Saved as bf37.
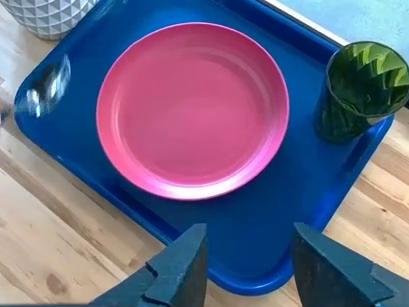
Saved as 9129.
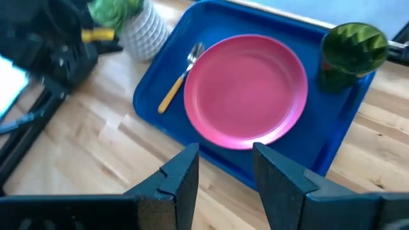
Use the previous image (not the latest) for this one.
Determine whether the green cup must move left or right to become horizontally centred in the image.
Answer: left
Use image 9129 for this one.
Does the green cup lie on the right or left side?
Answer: right
